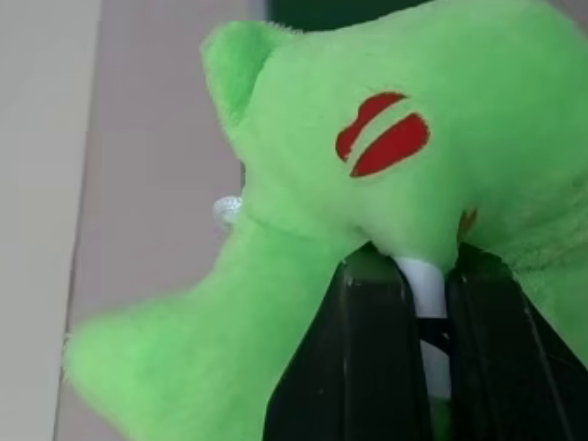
Q1. Camera distance of the spot at pixel <322, 134>? [metres]
A1. Looks like 0.095 m.

Q2. I'm trying to tell which is farther from the camera, the spot at pixel <97, 121> or the spot at pixel <286, 403>.
A2. The spot at pixel <97, 121>, by depth.

Q3. From the camera's point of view, which is nearer: the spot at pixel <367, 355> or the spot at pixel <466, 232>?
A3. That's the spot at pixel <367, 355>.

Q4. Guess how far the spot at pixel <569, 225> is from the lens. [metres]
A4. Depth: 0.094 m.

Q5. Distance from camera to the spot at pixel <524, 51>: does it exceed 0.1 m?
A5. No

Q6. Say how far the spot at pixel <367, 355> is from the spot at pixel <524, 51>. [metres]
A6. Estimated: 0.046 m.

